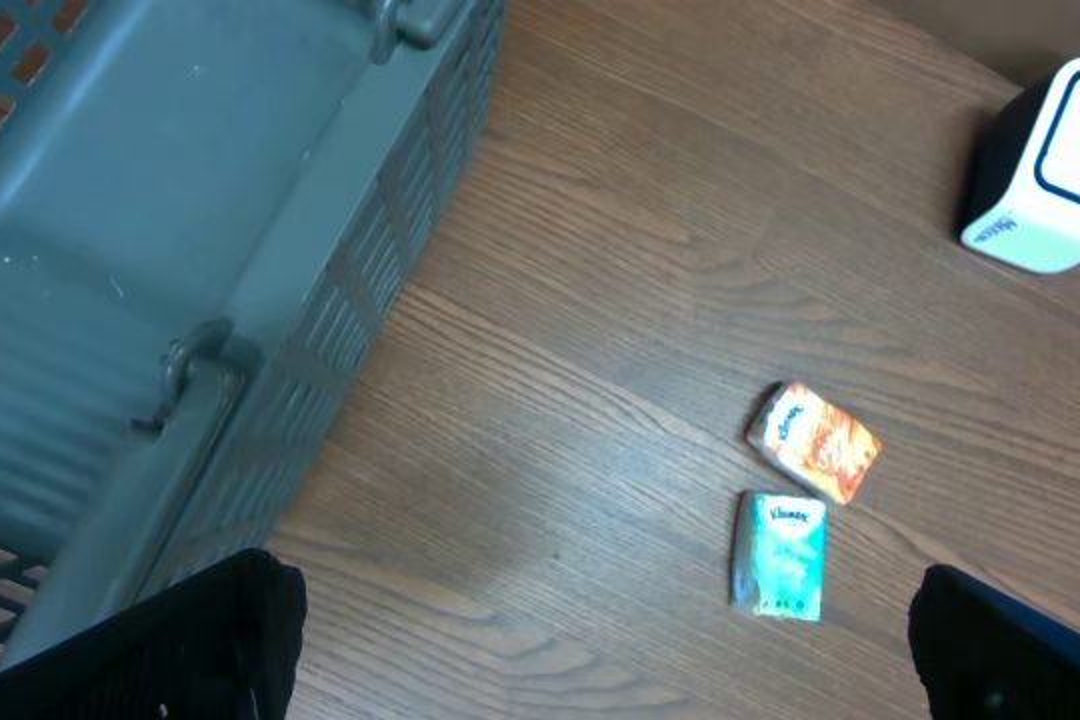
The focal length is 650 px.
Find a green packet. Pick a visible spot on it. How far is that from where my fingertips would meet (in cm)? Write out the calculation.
Where the fingertips would meet: at (596, 592), depth ≈ 9.5 cm
Green packet: at (781, 533), depth ≈ 40.6 cm
Forward = object depth - fingertip depth = 40.6 - 9.5 = 31.1 cm
Right of the fingertips ≈ 11.2 cm
Down from the fingertips ≈ 7.3 cm
Total distance = √(forward² + right² + down²) = √(31.1² + 11.2² + 7.3²) = 33.9 cm
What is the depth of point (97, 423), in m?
0.371
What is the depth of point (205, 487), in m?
0.180
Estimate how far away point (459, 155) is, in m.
0.363
